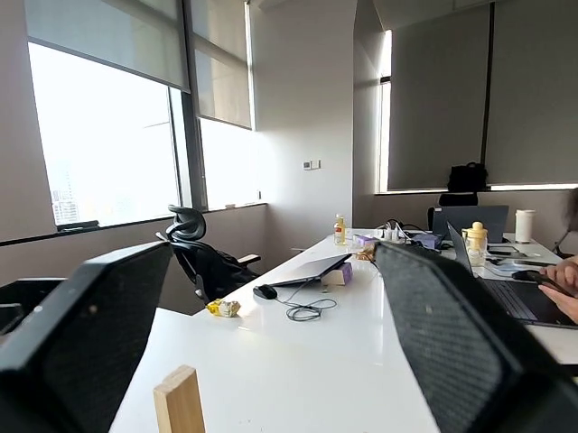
* **pixel column 112, row 281 z distance from camera:** 7 cm
* **closer to viewer pixel column 153, row 258 vs pixel column 294, row 279:** Pixel column 153, row 258
* **range to pixel column 437, row 393:** 7 cm
* **deeper object, pixel column 397, row 319 vs pixel column 284, row 283:** Pixel column 284, row 283
